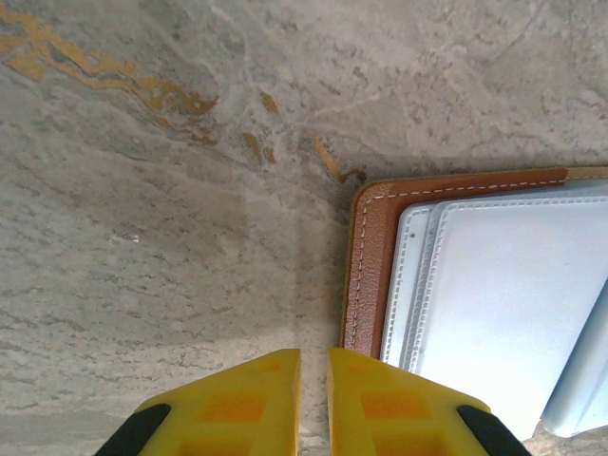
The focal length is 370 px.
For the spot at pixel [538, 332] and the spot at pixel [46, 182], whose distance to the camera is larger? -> The spot at pixel [538, 332].
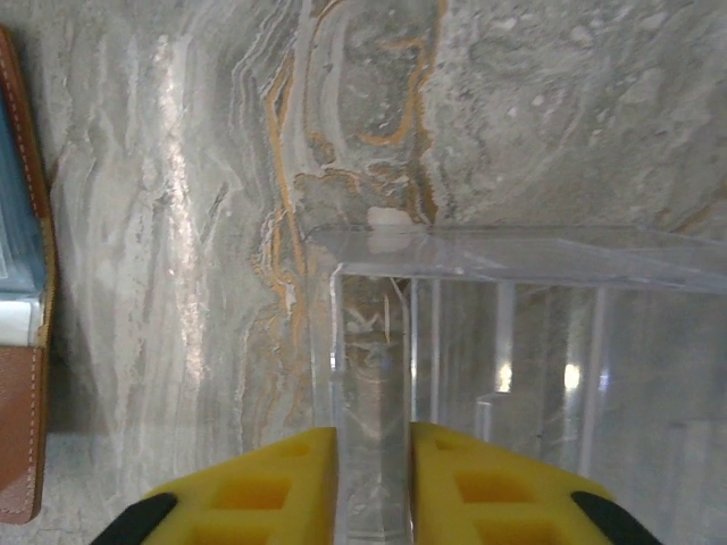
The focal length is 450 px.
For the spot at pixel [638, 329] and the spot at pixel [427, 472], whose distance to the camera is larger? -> The spot at pixel [638, 329].
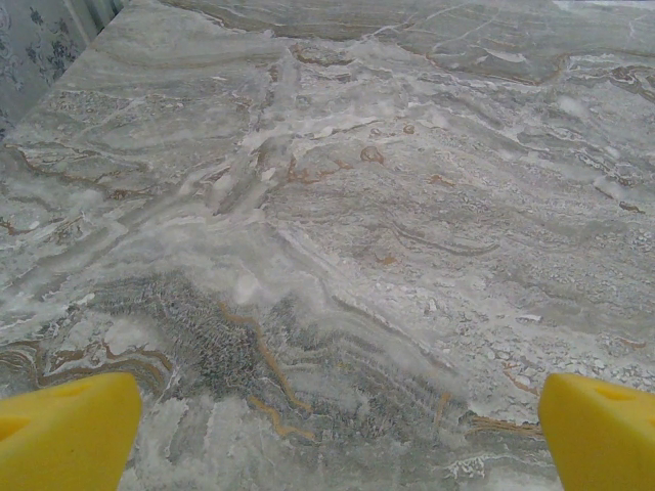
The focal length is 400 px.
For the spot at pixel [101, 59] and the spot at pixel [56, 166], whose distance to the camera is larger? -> The spot at pixel [101, 59].
